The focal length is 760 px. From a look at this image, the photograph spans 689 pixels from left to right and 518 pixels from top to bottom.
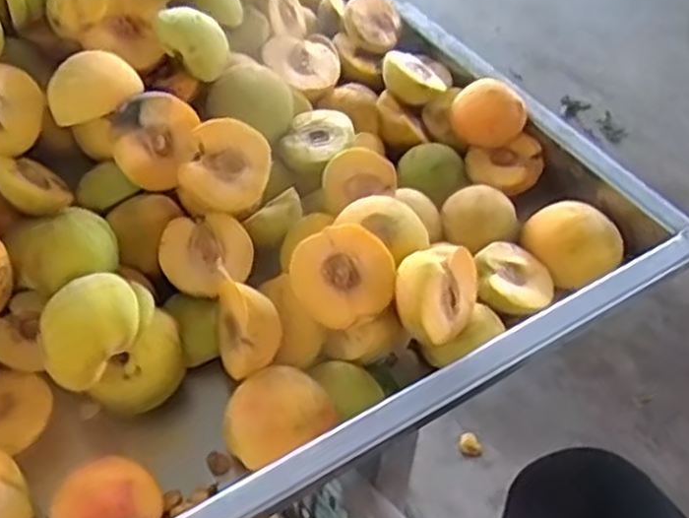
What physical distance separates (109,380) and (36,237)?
0.10 m

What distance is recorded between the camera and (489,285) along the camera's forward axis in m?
0.55

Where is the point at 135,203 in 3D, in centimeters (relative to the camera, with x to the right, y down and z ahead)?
(-14.7, -3.9, 53.5)

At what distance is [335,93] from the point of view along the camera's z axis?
0.66m

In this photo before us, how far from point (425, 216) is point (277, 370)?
0.19 metres

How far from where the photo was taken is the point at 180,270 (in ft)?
1.70

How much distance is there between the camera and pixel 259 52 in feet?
2.17

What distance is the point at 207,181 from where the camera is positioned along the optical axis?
1.726 ft

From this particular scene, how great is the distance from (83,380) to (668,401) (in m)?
0.78

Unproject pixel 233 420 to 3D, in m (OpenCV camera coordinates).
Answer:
(-0.069, 0.100, 0.469)

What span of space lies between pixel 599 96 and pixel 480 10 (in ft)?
1.16

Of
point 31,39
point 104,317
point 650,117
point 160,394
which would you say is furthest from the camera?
point 650,117

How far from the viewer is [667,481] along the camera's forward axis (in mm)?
916

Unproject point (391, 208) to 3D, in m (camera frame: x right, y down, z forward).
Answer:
(0.033, -0.035, 0.531)

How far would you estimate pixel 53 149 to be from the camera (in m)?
0.57

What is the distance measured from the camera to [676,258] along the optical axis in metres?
0.55

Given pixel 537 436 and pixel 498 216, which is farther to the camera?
pixel 537 436

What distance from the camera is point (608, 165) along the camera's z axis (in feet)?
2.01

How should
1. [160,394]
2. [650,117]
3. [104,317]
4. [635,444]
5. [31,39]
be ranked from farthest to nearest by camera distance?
[650,117], [635,444], [31,39], [160,394], [104,317]

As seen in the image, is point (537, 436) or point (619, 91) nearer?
point (537, 436)

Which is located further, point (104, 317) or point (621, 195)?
point (621, 195)

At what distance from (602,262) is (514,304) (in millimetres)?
83

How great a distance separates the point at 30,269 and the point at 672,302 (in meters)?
0.95
